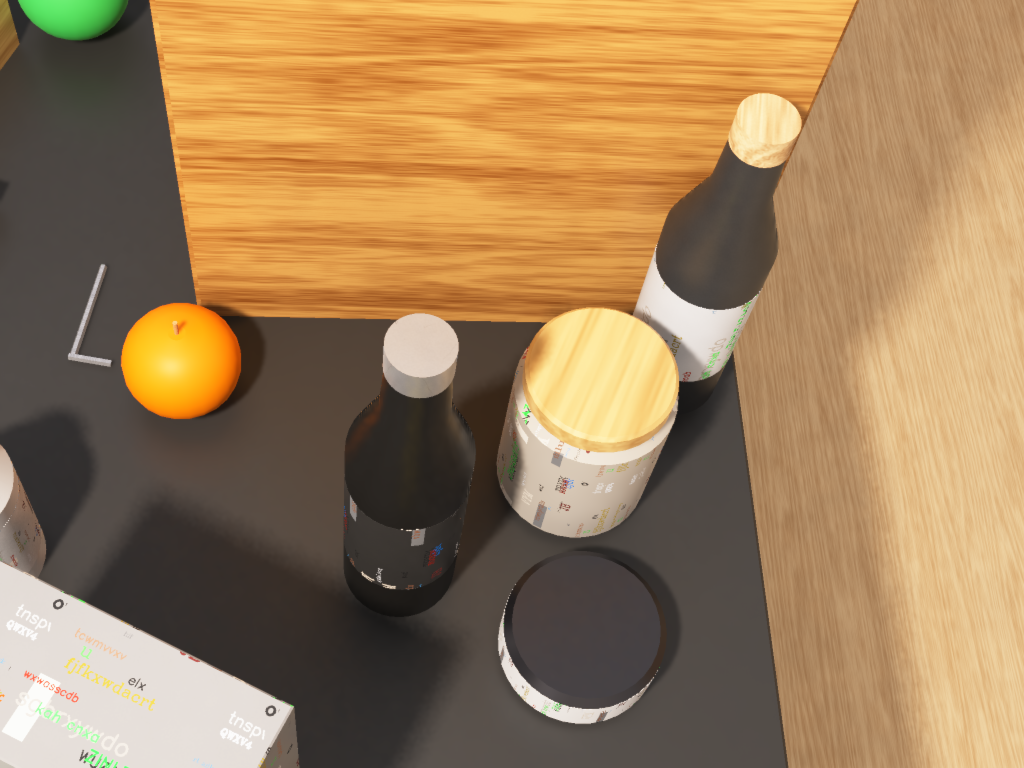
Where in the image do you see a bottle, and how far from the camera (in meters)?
[719, 248], 0.697 meters

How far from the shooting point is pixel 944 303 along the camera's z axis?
5.605 feet

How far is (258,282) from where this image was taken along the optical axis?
801mm

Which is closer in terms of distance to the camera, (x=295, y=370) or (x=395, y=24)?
(x=395, y=24)

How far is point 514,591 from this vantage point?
2.396 feet

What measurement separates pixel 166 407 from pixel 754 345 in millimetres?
1007

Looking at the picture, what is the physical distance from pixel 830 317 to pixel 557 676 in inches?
41.72

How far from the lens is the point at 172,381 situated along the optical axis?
0.749 meters

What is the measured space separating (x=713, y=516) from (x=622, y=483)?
97 millimetres

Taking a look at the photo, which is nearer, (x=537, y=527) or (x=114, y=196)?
(x=537, y=527)

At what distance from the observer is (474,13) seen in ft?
2.047

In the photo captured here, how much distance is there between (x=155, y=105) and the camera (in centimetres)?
90.1

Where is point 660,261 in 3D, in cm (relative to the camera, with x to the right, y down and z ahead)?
(7.7, -6.4, 73.2)

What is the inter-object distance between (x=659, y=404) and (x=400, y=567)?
0.150 m

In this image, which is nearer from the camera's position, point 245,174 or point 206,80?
point 206,80

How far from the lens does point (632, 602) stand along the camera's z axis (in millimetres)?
732

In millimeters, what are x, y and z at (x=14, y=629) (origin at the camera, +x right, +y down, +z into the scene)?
(-183, 90, 519)

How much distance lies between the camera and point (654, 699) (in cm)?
74.4

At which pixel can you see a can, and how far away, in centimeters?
(581, 637), 71.9 centimeters
